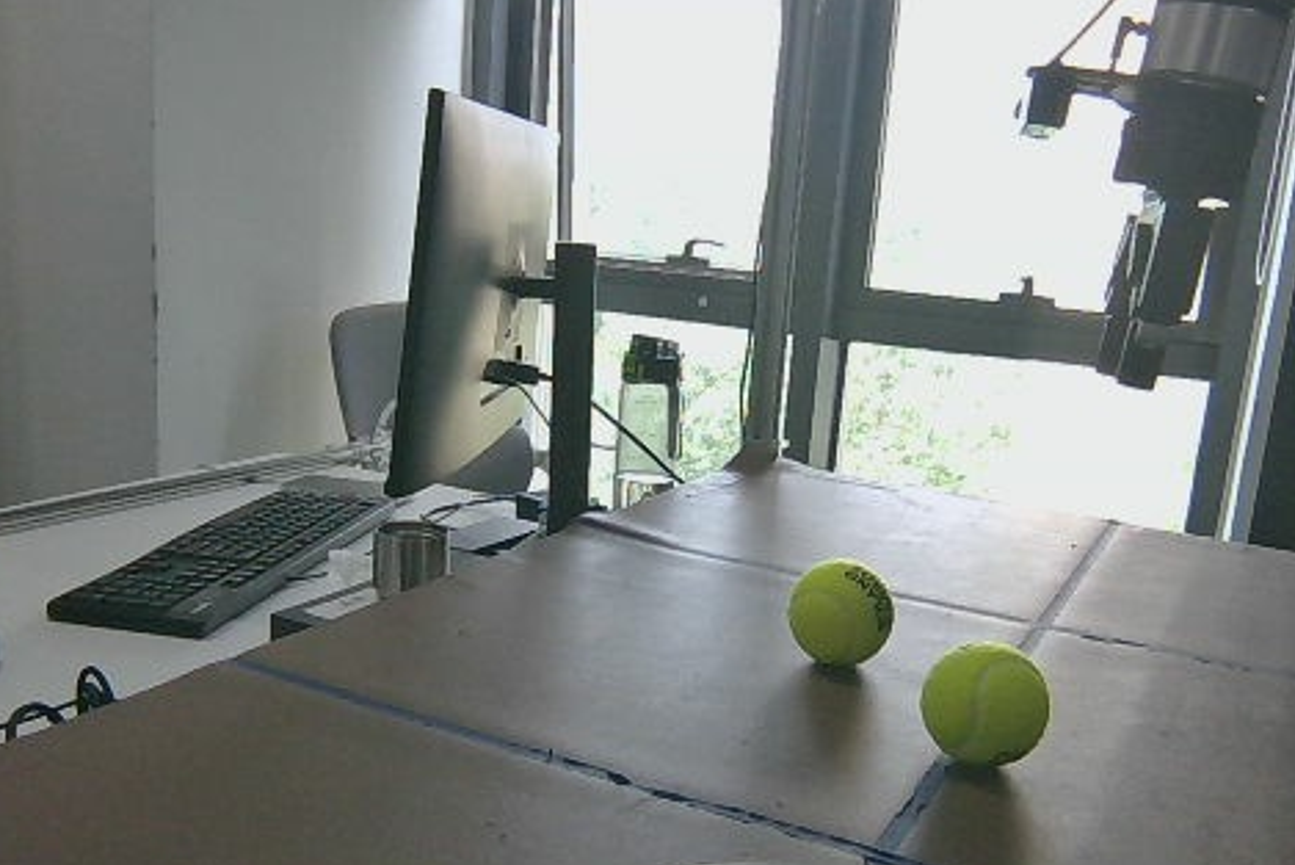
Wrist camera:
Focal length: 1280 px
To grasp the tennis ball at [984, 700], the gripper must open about seven centimetres.
